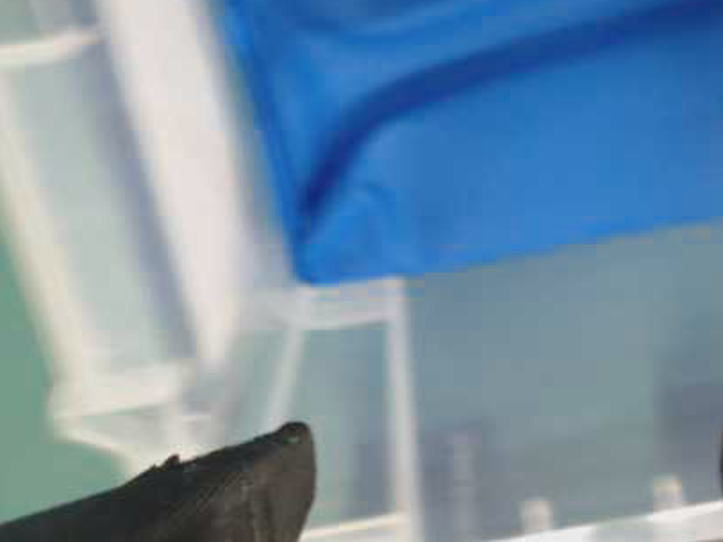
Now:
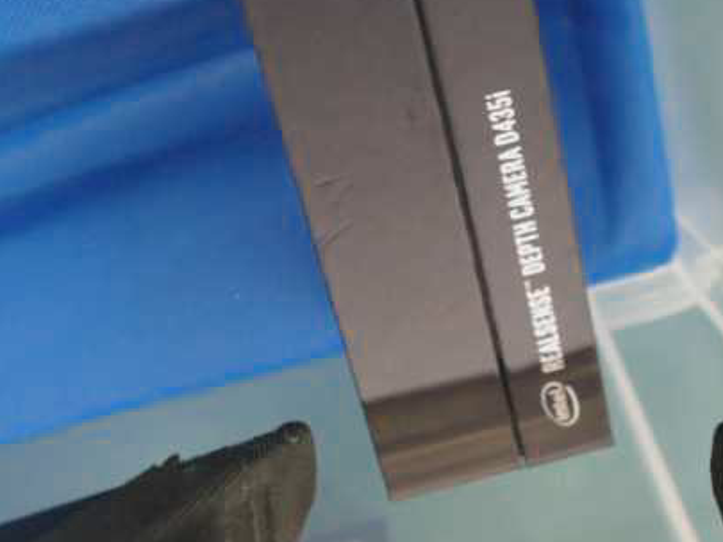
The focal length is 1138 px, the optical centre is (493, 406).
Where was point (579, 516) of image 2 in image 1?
out of view
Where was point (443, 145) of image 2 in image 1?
out of view
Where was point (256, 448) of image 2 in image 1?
on the gripper
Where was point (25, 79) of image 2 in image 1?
out of view
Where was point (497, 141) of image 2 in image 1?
out of view
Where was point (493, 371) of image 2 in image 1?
out of view
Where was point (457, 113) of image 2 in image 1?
out of view
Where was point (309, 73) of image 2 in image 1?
out of view
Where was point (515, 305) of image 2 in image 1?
out of view
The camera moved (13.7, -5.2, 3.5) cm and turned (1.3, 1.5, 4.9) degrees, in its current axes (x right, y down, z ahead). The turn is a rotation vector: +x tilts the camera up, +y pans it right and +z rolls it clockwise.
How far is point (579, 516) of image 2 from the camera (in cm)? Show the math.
Same point in image 1: out of view, so can't triangulate
Depth by eye ≈ 25.5 cm
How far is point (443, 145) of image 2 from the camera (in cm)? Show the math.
Same point in image 1: out of view, so can't triangulate
Depth by eye ≈ 21.9 cm
